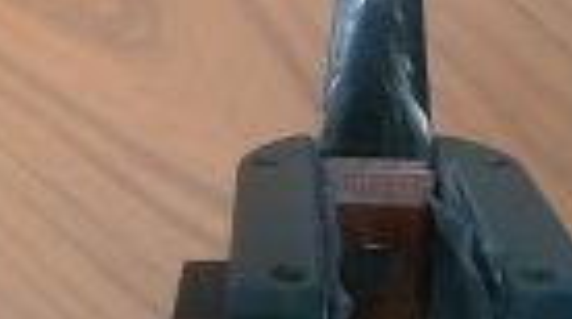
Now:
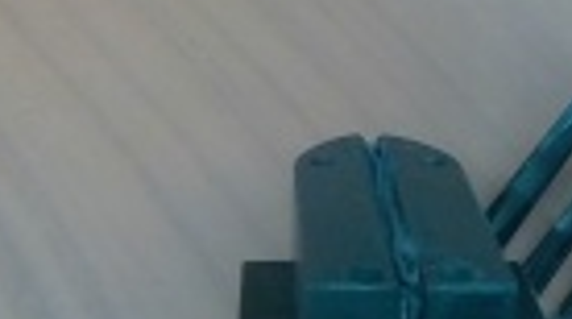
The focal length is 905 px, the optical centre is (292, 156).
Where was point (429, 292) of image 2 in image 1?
on the gripper
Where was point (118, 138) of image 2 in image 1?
out of view
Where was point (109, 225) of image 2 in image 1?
out of view
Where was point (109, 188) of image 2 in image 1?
out of view
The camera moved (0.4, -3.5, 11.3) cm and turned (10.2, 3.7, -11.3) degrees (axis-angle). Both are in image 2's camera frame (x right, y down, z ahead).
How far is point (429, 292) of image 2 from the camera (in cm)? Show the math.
Same point in image 1: it moves with the camera, so can't triangulate
Depth ≈ 7.4 cm
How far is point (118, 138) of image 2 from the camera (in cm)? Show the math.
Same point in image 1: out of view, so can't triangulate
Depth ≈ 12.2 cm
